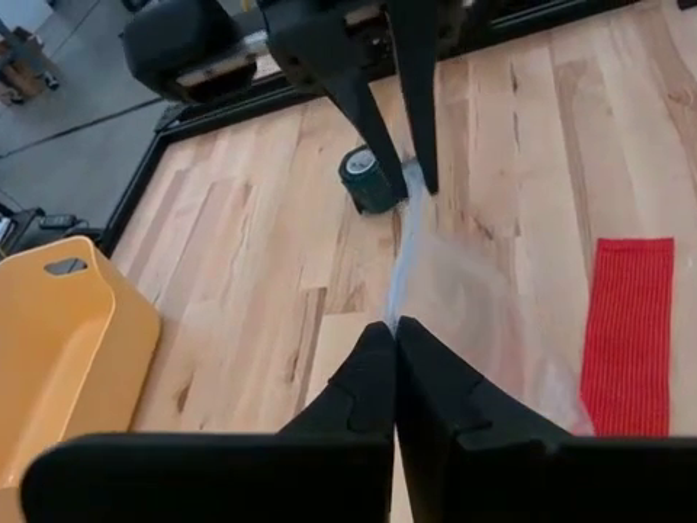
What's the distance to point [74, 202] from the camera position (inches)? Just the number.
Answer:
109.8
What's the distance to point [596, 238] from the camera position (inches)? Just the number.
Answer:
14.4
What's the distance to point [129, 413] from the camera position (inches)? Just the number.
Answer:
17.7
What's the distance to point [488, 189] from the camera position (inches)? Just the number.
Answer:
17.3
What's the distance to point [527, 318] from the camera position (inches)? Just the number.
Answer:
13.8
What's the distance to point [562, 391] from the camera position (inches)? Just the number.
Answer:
12.3
